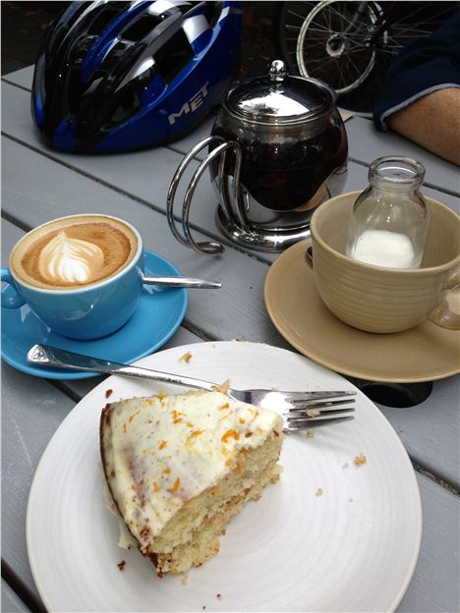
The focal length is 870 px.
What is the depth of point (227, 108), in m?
0.64
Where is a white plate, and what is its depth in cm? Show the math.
Pixel: (262, 536)
Edges: (29, 519), (419, 504)
Size in the image = sqrt((419 - 29)^2 + (519 - 504)^2) = 390 px
True size: about 21.6 cm
Distance from the camera = focal length * true size / size in the image = 870 * 21.6 / 390 = 48.2 cm
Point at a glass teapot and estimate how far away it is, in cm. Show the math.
Pixel: (267, 160)
Edges: (214, 252), (315, 80)
Size in the image = sqrt((315 - 214)^2 + (252 - 80)^2) = 199 px
True size: about 14.8 cm
Distance from the camera = focal length * true size / size in the image = 870 * 14.8 / 199 = 64.7 cm
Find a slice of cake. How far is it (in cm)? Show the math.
Pixel: (185, 470)
Edges: (128, 527), (252, 405)
Size in the image = sqrt((252 - 128)^2 + (527 - 405)^2) = 174 px
True size: about 9.8 cm
Distance from the camera = focal length * true size / size in the image = 870 * 9.8 / 174 = 49.0 cm
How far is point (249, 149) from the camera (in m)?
0.64
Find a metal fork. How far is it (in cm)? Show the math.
Pixel: (263, 398)
Edges: (28, 354), (352, 418)
Size in the image = sqrt((352 - 28)^2 + (418 - 354)^2) = 330 px
True size: about 20.4 cm
Distance from the camera = focal length * true size / size in the image = 870 * 20.4 / 330 = 53.8 cm
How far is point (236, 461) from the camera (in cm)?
49.5
